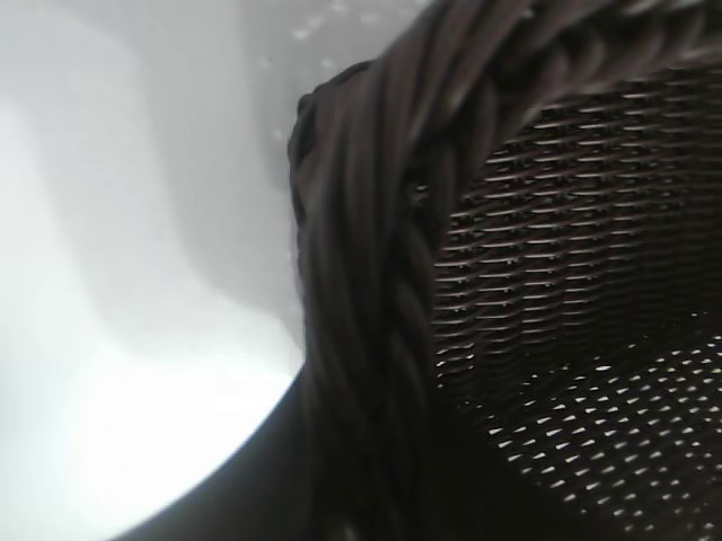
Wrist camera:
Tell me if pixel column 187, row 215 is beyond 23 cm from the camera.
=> no
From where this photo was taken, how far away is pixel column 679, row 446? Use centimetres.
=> Somewhere near 22.5 cm.
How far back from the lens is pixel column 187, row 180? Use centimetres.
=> 16.7 cm from the camera.
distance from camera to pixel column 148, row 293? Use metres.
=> Roughly 0.178 m from the viewpoint.
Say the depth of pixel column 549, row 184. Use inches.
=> Looks like 8.2 in.
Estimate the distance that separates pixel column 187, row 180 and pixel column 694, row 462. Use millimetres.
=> It comes to 207 mm.
